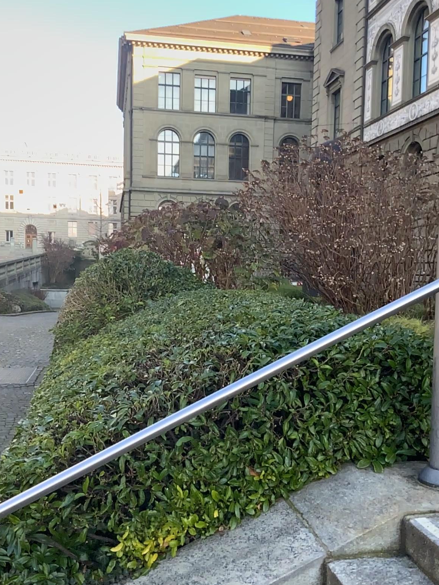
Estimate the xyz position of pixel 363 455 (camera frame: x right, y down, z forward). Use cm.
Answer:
(72, 81, 297)

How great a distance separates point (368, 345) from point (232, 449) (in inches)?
35.5

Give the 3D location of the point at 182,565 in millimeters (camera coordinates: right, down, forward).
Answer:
(-168, 1232, 2673)

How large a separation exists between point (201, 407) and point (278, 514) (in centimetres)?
73

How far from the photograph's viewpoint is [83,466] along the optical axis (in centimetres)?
201

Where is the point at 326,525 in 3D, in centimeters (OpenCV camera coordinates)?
(45, 99, 252)

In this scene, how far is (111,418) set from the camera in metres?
2.93

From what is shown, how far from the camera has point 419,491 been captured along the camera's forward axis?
258 cm

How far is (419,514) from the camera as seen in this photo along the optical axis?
237cm

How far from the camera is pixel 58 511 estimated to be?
2866 millimetres

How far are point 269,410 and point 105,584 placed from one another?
1157 millimetres

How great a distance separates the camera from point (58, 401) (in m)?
3.67

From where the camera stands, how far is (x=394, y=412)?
3.13 metres

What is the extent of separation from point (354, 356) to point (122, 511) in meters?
1.43

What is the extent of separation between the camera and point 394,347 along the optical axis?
3.14 meters

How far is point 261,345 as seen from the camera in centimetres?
344
